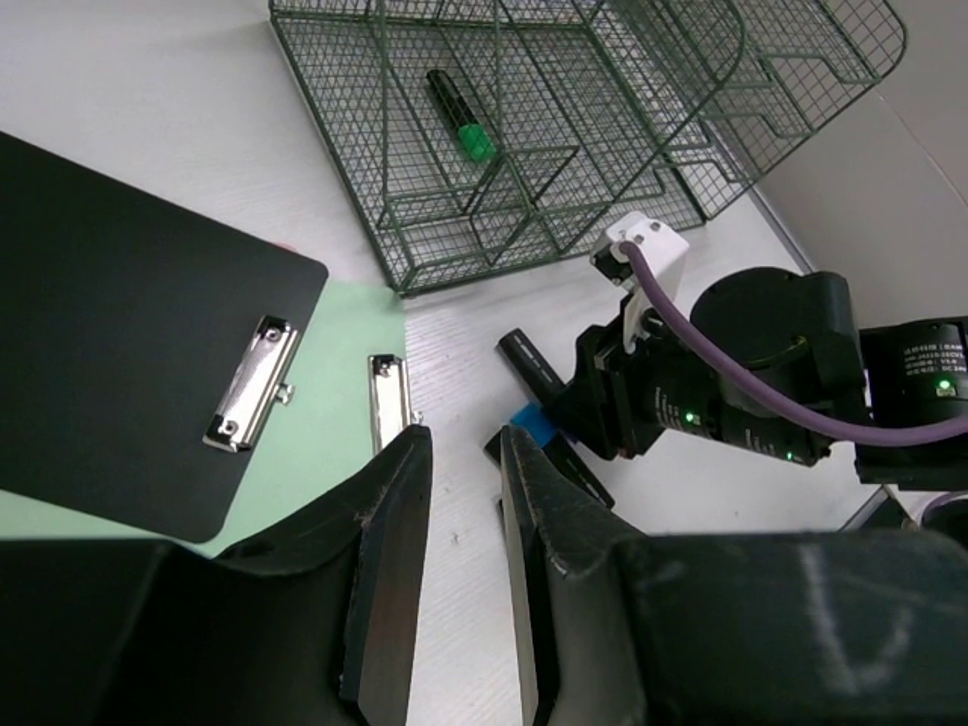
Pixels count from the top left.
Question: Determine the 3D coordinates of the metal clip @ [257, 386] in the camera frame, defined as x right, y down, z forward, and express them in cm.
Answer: (-15.3, 1.0, 39.5)

